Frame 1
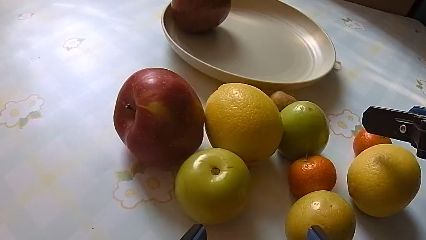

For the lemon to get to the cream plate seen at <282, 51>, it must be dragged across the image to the left.
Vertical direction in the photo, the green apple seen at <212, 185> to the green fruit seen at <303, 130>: up.
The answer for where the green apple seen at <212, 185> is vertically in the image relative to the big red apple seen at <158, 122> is down.
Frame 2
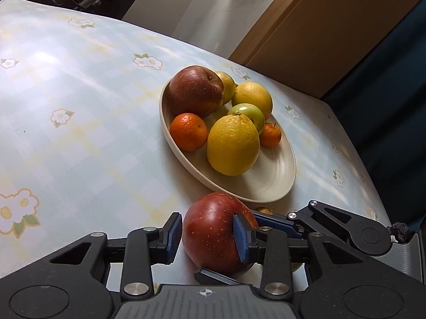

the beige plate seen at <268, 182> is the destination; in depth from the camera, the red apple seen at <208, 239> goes farther
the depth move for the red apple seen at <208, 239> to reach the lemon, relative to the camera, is farther
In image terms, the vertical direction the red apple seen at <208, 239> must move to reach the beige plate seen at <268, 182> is up.
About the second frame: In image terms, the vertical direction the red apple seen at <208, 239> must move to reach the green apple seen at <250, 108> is up.
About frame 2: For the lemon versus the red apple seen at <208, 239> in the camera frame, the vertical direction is up.
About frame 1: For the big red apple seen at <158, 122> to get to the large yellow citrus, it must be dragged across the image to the right.
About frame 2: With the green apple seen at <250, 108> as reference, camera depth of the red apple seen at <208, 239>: closer.
